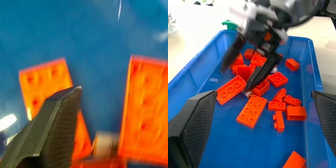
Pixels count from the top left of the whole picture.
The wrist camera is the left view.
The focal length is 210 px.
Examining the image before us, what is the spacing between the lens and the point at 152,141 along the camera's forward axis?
11.7cm

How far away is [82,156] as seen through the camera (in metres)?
0.124

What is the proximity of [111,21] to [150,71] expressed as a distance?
0.178 ft

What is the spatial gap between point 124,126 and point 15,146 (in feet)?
0.238

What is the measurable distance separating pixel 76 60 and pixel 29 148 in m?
0.098

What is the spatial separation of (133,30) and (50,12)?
0.220 ft

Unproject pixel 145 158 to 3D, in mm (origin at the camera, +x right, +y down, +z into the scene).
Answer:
(34, 41, 115)

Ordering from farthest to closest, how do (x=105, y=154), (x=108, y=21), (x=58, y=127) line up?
(x=108, y=21), (x=105, y=154), (x=58, y=127)

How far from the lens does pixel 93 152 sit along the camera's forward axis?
12.4 cm

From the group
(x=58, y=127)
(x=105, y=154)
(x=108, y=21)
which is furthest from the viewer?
(x=108, y=21)

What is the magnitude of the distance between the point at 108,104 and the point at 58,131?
0.072 m

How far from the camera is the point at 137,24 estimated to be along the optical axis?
16.3cm

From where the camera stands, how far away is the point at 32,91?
0.454ft

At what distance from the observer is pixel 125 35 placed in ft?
0.525

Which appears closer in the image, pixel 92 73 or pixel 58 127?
pixel 58 127

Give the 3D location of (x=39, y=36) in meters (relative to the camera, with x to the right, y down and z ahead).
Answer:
(-0.033, -0.035, 0.162)

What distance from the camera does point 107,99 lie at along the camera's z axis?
142 mm

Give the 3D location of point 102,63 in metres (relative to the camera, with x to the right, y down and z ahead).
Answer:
(0.013, -0.015, 0.152)

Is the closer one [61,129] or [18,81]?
[61,129]

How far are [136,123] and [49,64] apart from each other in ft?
0.239

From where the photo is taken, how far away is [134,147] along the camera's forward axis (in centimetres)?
11.8

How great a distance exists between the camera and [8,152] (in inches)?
2.56

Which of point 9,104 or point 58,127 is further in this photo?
point 9,104
